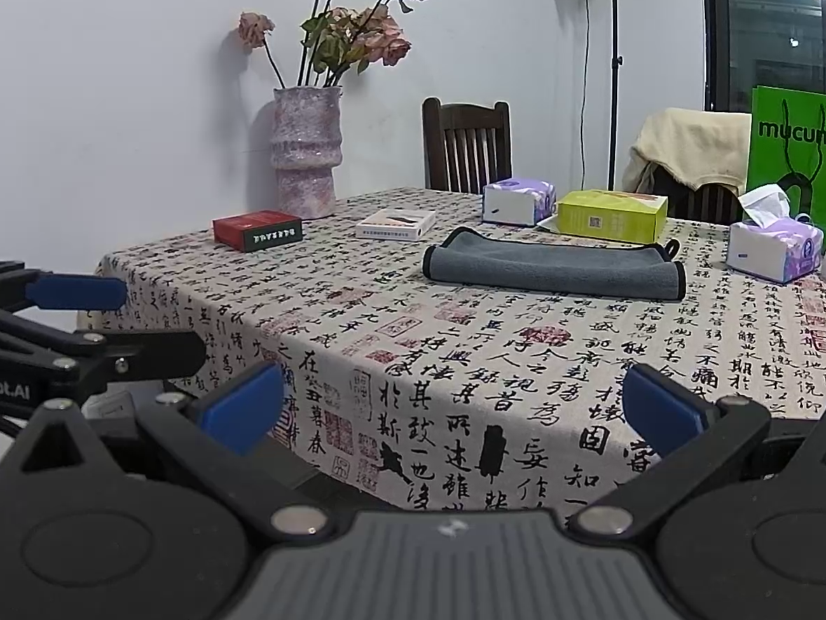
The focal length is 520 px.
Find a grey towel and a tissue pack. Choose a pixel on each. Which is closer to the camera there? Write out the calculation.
Grey towel: pixel (646, 271), depth: about 54.9 cm
Tissue pack: pixel (517, 202), depth: about 89.6 cm
Compare the depths: 54.9 < 89.6
Answer: grey towel
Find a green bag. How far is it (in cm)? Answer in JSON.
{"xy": [797, 142], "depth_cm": 72.4}
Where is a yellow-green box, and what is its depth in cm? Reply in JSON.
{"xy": [599, 214], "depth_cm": 81.5}
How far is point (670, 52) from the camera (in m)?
2.074
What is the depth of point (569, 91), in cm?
215.8
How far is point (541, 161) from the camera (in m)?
2.026
